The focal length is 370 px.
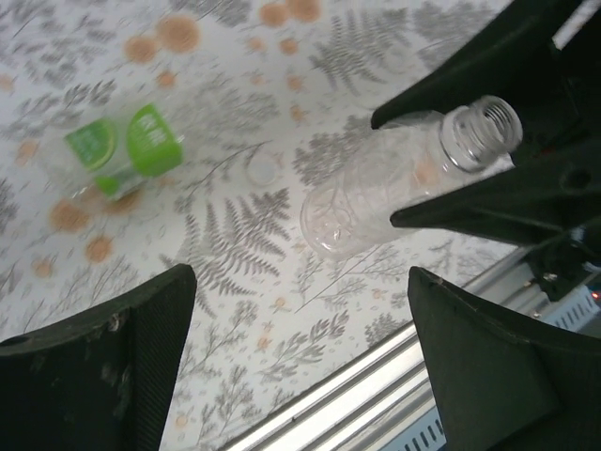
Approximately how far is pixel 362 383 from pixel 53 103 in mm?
400

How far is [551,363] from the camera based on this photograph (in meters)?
0.06

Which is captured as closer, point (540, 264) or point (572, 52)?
point (572, 52)

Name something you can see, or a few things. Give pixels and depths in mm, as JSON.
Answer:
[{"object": "white cap", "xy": [261, 169], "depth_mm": 378}, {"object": "green-labelled bottle", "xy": [123, 150], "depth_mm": 289}]

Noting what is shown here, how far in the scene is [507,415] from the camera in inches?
2.94

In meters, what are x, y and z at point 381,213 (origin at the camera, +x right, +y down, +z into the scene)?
(0.047, -0.007, 0.205)

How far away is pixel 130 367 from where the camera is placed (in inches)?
3.80

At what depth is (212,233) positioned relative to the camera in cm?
35.6

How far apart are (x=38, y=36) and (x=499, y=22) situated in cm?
37.9

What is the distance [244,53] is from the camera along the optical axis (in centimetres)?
39.0

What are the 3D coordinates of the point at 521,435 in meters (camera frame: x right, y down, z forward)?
(0.044, 0.041, 0.071)

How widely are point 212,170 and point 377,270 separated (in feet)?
0.67

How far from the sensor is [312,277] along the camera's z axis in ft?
1.24

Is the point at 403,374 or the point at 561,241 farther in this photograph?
the point at 561,241

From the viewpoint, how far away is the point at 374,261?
15.77 inches

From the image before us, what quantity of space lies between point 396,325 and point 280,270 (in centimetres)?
14.3

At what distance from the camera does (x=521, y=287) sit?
455mm
